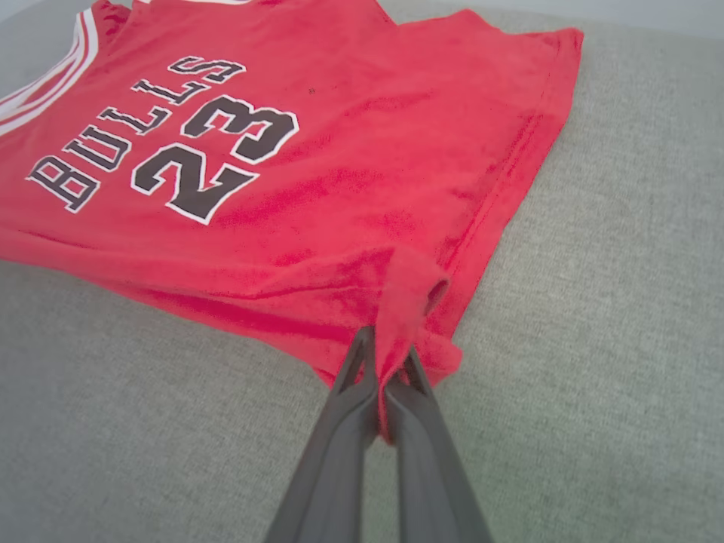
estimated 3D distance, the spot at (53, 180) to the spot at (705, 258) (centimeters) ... 37
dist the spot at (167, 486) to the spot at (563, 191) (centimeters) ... 23
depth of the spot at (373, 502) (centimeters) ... 14
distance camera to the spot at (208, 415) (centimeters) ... 17
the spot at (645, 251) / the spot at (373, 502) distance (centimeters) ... 16
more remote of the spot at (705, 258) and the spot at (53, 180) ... spot at (53, 180)
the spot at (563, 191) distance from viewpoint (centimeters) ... 19
